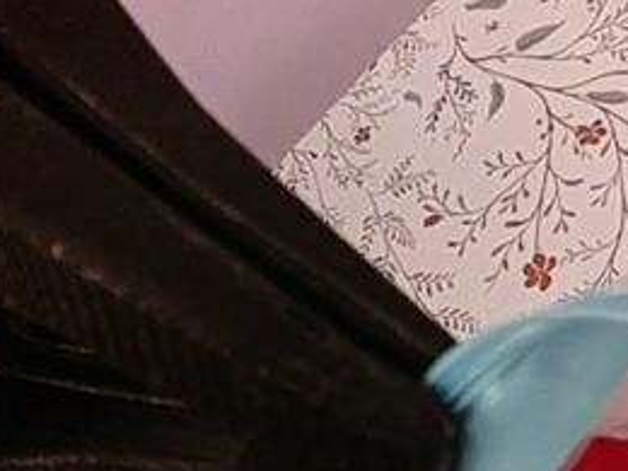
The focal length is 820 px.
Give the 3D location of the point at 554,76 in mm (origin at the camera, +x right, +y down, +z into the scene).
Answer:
(125, -86, 418)

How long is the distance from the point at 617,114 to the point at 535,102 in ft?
0.18

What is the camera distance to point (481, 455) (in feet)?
0.19

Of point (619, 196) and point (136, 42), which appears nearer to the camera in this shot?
point (136, 42)

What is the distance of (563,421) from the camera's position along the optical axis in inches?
2.22

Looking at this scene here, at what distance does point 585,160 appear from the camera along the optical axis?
1.224 feet

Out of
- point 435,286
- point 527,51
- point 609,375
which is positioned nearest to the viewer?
point 609,375

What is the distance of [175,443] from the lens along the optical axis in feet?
0.23

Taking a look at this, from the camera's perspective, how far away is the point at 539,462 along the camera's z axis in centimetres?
5.8

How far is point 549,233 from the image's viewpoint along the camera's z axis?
0.37 meters

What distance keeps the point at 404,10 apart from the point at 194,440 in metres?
0.55

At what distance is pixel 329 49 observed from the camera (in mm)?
577

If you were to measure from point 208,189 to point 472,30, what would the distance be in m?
0.46

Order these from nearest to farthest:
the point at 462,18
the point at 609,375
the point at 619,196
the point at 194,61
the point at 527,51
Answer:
the point at 609,375 < the point at 619,196 < the point at 527,51 < the point at 462,18 < the point at 194,61

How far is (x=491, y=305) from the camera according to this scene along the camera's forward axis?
0.37m

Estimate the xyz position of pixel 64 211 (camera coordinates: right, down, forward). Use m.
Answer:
(-0.018, -0.002, 0.057)

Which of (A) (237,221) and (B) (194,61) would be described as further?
(B) (194,61)

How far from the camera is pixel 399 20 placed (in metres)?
0.58

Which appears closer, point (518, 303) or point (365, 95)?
point (518, 303)

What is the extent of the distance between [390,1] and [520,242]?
0.27 m

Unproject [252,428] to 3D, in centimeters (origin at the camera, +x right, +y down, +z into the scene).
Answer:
(-0.5, 1.4, 6.0)

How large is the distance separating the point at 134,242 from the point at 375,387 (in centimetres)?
2.0

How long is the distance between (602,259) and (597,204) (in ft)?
0.10
